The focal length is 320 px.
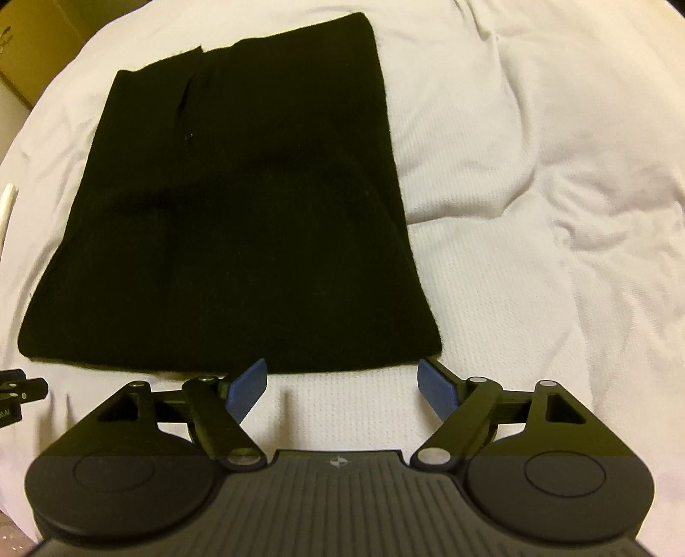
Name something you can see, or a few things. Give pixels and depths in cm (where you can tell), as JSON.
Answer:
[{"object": "black garment", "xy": [240, 205]}, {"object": "sheet", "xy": [556, 193], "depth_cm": 21.5}]

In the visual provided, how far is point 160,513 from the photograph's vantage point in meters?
0.04

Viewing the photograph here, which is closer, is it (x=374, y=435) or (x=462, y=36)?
(x=374, y=435)

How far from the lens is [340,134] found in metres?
0.24

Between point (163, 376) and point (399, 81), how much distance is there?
0.35 metres

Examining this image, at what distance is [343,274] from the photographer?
0.21 metres

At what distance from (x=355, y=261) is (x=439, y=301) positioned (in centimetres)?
6.3

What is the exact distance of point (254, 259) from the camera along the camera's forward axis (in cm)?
22.0

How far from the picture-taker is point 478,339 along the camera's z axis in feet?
0.62

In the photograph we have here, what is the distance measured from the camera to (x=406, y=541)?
0.118ft

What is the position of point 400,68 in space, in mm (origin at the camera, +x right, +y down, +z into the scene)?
(59, -243, 274)

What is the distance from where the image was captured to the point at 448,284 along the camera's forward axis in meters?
0.21

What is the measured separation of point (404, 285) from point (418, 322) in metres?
0.03

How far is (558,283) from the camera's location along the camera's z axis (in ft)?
0.63

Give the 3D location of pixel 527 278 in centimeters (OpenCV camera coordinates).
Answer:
(13.0, -1.0, 19.8)

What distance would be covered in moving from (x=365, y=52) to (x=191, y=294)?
1.034 ft

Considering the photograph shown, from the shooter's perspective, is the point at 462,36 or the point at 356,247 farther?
the point at 462,36
